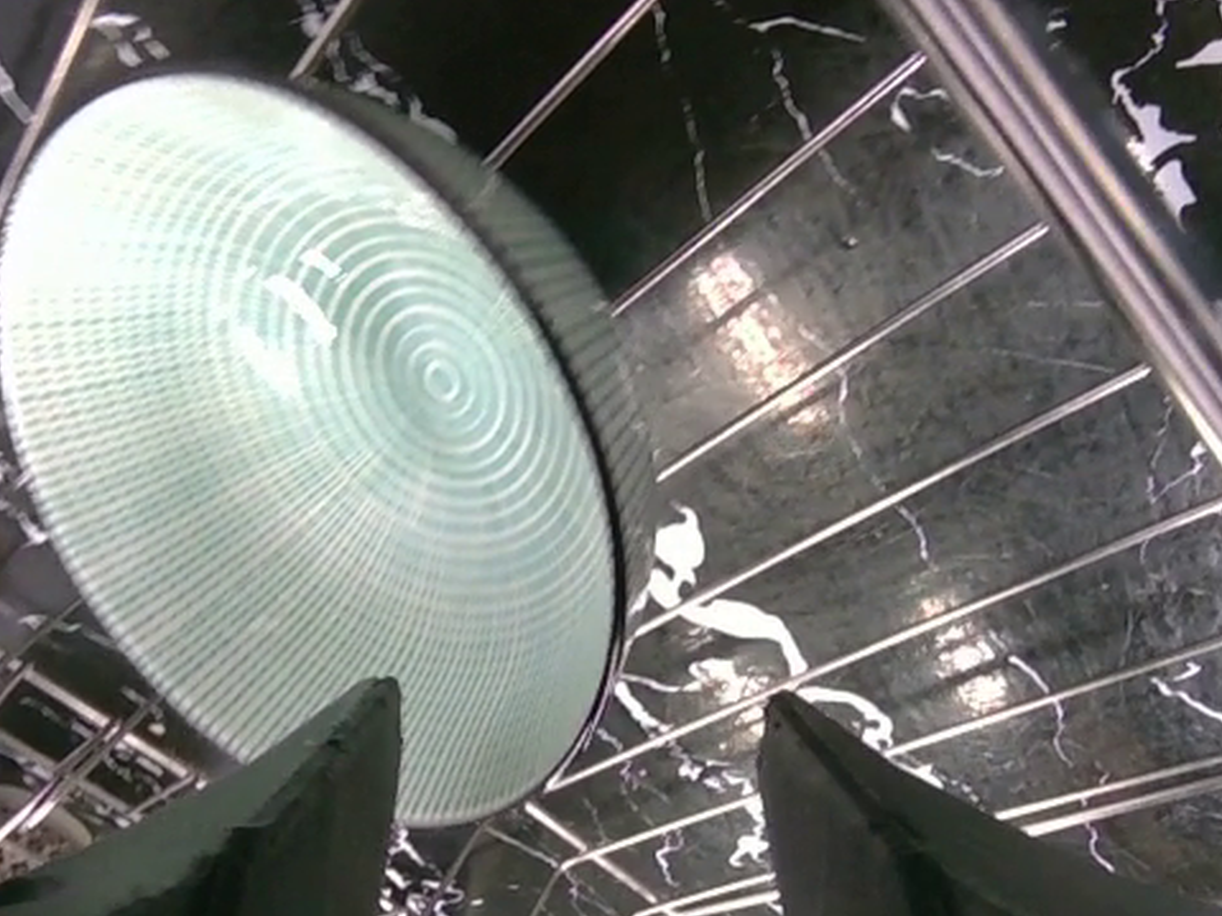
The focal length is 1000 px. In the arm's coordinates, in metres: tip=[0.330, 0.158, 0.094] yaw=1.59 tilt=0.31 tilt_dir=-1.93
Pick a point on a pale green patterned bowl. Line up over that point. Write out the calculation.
Pale green patterned bowl: at (332, 440)
Going straight down, the gripper lands at: (572, 715)
Offset right in the image ~ -0.058 m
Offset up in the image ~ 0.011 m
Image right, in the arm's axes = (cos(yaw), sin(yaw)) = (cos(1.59), sin(1.59)) = (-0.019, 1.000)
Image up, in the arm's axes = (-sin(yaw), cos(yaw)) = (-1.000, -0.019)
Move = offset right * image right + offset up * image up = -0.058 * (-0.019, 1.000) + 0.011 * (-1.000, -0.019) = (-0.010, -0.058) m
New position = tip + move = (0.330, 0.158) + (-0.010, -0.058) = (0.320, 0.100) m
Distance to move = sqrt((-0.010)**2 + (-0.058)**2) = 0.059 m
Lined up already (within 0.02 m)? 0.059 >= 0.02, so no
